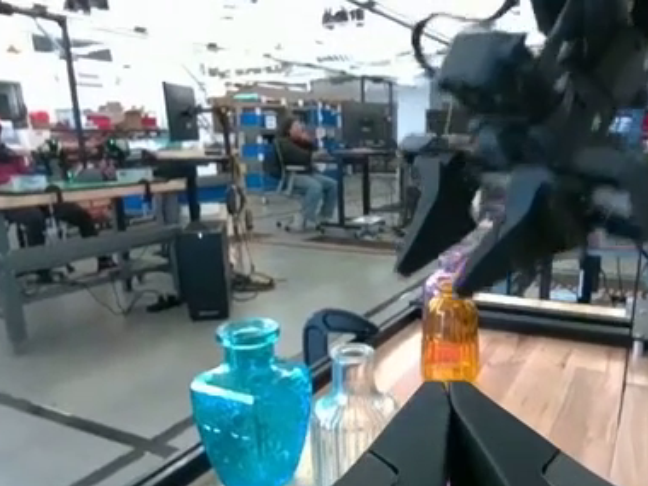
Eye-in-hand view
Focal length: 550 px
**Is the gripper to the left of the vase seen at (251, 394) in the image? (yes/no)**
no

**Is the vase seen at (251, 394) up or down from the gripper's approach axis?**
The gripper should go down.

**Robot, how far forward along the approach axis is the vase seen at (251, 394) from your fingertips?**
Close to 24.6cm.

